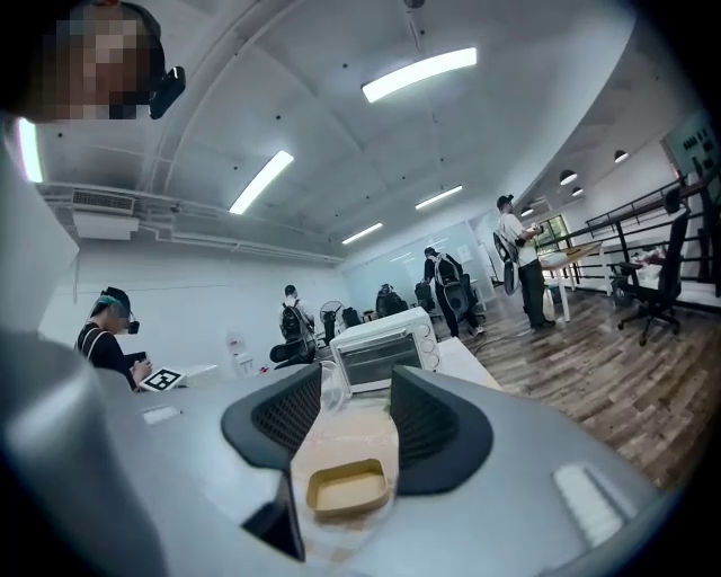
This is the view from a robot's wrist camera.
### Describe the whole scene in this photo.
This is a wide fisheye view of a bright indoor workspace with white walls, long ceiling lights and a wood-look floor. Dark gripper fingers are in the foreground, near a small rectangular container and a countertop oven. Several people are standing or working around the room, some of them wearing backpacks, and there are office chairs and tables.

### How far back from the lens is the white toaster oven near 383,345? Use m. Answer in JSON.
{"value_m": 0.63}

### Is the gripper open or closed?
The gripper is open, with a gap between its two fingers.

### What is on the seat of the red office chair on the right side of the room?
The office chair on the right is black, not red.

